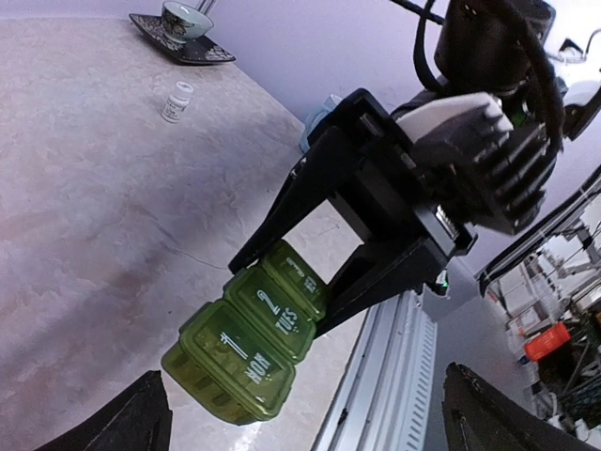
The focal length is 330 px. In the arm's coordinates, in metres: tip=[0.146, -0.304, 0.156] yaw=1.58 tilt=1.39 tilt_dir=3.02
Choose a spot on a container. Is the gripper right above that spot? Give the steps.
Container: at (272, 310)
Going straight down, the gripper lands at: (284, 401)
Error right in the image ≈ -0.006 m
Error up in the image ≈ 0.036 m
Image right, in the arm's axes = (cos(yaw), sin(yaw)) = (cos(1.58), sin(1.58)) = (-0.009, 1.000)
Image up, in the arm's axes = (-sin(yaw), cos(yaw)) = (-1.000, -0.009)
Move = error right × image right + error up × image up = -0.006 × (-0.009, 1.000) + 0.036 × (-1.000, -0.009) = (-0.036, -0.006) m
Goal = tip + move = (0.146, -0.304) + (-0.036, -0.006) = (0.110, -0.310) m
Length of the move = √((-0.036)² + (-0.006)²) = 0.036 m
Lined up (within 0.02 m)? 0.036 ≥ 0.02, so no
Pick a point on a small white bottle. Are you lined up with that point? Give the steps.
Small white bottle: at (178, 101)
Going straight down, the gripper lands at: (284, 401)
Error right in the image ≈ -0.116 m
Error up in the image ≈ 0.362 m
Image right, in the arm's axes = (cos(yaw), sin(yaw)) = (cos(1.58), sin(1.58)) = (-0.009, 1.000)
Image up, in the arm's axes = (-sin(yaw), cos(yaw)) = (-1.000, -0.009)
Move = error right × image right + error up × image up = -0.116 × (-0.009, 1.000) + 0.362 × (-1.000, -0.009) = (-0.361, -0.119) m
Goal = tip + move = (0.146, -0.304) + (-0.361, -0.119) = (-0.215, -0.423) m
Length of the move = √((-0.361)² + (-0.119)²) = 0.380 m
Lined up (within 0.02 m)? 0.380 ≥ 0.02, so no
